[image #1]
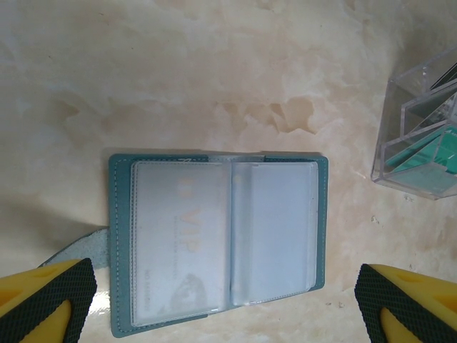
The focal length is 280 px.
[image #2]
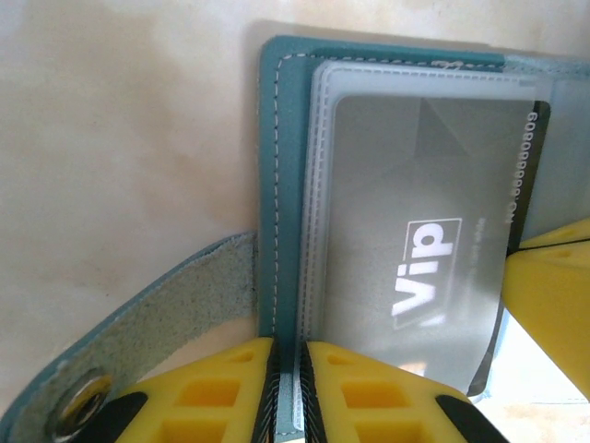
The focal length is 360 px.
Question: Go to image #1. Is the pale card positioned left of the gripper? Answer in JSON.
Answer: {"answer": true}

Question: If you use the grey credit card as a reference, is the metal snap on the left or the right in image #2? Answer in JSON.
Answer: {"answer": "left"}

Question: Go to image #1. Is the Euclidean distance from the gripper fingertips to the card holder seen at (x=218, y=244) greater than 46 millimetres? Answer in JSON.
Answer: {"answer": true}

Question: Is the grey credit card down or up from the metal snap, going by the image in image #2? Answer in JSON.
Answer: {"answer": "up"}

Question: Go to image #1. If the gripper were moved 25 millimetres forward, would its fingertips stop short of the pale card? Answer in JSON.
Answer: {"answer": true}

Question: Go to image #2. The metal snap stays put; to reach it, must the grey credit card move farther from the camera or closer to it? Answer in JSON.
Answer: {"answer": "closer"}

